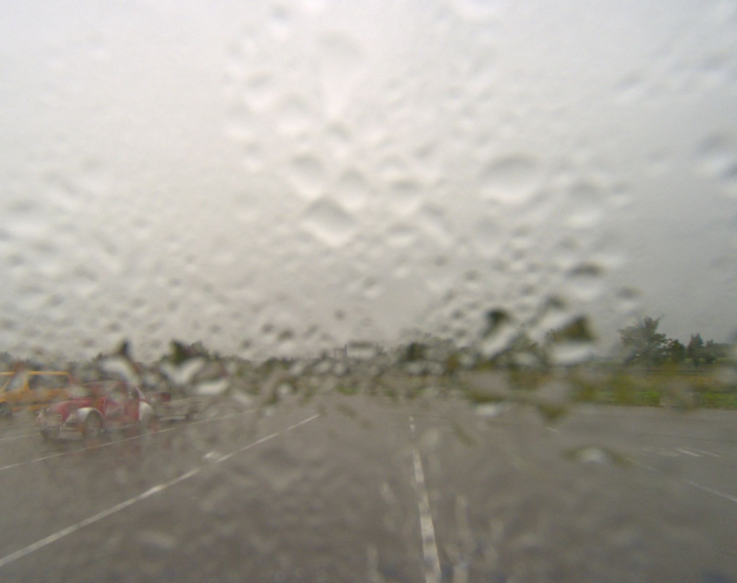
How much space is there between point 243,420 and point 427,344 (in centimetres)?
5867

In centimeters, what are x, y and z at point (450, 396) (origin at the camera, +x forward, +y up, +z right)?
(2425, -546, 409)

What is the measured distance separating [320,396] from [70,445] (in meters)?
20.5

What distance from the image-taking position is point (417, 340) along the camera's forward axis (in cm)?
7600

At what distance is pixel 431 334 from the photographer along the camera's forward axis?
75.0m

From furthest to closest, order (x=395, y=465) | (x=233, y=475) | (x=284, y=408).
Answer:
(x=284, y=408)
(x=395, y=465)
(x=233, y=475)

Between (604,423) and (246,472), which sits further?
(604,423)

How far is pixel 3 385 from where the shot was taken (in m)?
20.5

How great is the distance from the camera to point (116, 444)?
1043 cm

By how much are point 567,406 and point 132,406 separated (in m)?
15.9

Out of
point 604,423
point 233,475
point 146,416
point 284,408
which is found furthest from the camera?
point 284,408

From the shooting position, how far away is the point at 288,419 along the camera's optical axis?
16.8 meters

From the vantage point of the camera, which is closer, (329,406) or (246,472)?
(246,472)

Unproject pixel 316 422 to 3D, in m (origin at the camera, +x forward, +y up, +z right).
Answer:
(15.22, -4.43, -1.78)

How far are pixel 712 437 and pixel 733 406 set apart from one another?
6.13 meters

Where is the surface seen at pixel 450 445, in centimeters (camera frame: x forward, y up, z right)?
(1039, -347, 180)

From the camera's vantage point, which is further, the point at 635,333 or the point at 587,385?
the point at 635,333

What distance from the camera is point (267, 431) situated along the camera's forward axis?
43.6 feet

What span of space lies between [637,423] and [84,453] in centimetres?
1497

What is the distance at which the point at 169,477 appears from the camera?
6.94 m

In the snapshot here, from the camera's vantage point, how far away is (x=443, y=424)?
14552mm

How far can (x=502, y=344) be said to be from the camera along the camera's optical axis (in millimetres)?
53026

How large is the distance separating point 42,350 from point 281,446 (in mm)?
43889
